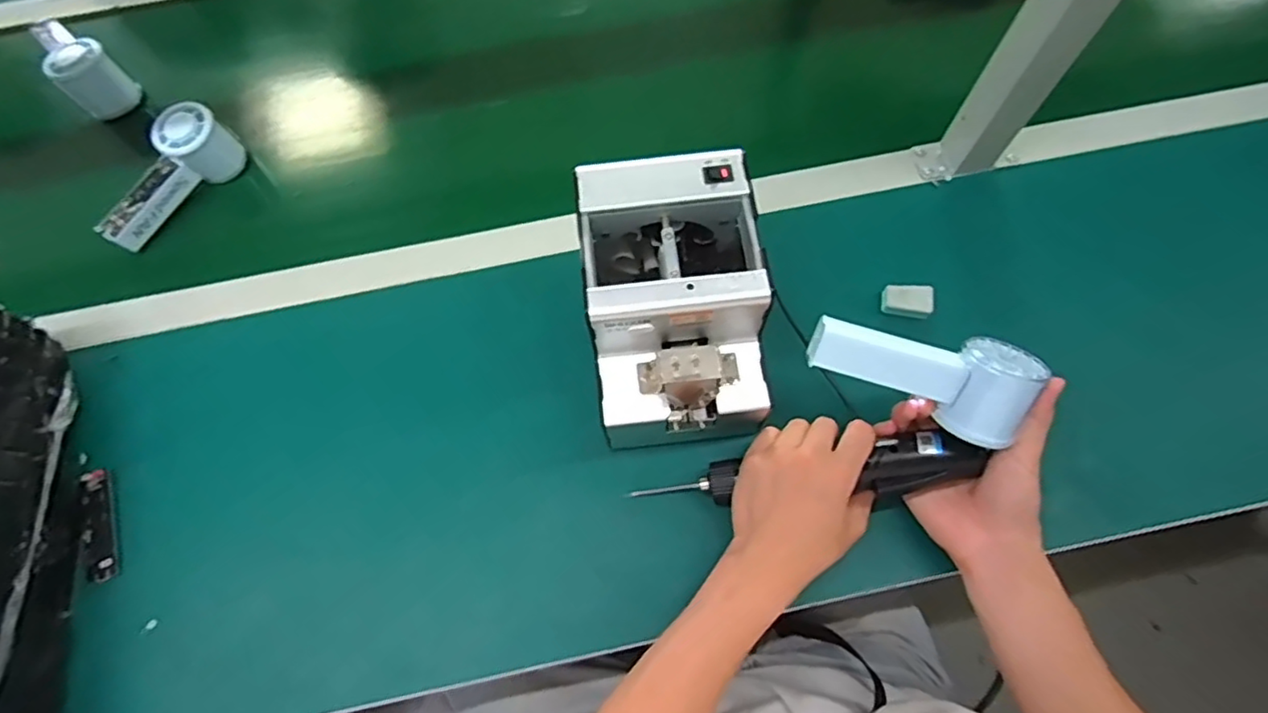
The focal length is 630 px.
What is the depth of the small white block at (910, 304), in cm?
55.3
